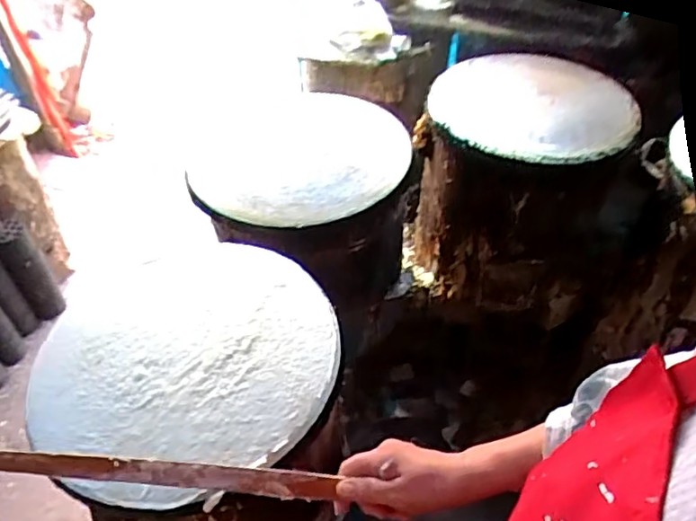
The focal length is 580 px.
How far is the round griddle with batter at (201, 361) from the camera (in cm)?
71.1
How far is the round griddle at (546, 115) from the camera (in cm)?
115.1
